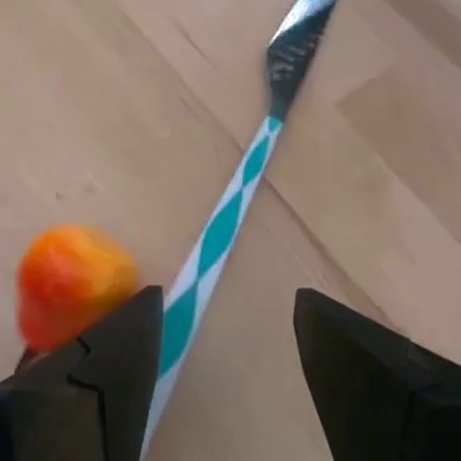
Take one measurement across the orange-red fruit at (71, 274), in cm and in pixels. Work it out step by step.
True size: about 3.3 cm
Endpoints: (17, 312), (117, 243)
Apparent size = sqrt((117 - 17)^2 + (312 - 243)^2) = 121 px
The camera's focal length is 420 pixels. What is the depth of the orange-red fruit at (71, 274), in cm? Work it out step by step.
Depth = focal length * true size / apparent size = 420 * 3.3 / 121 = 11.5 cm
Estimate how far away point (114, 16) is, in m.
0.164
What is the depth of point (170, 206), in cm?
14.1
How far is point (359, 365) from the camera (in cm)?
7.2
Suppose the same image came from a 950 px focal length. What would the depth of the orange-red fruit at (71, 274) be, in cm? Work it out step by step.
Depth = focal length * true size / apparent size = 950 * 3.3 / 121 = 25.9 cm
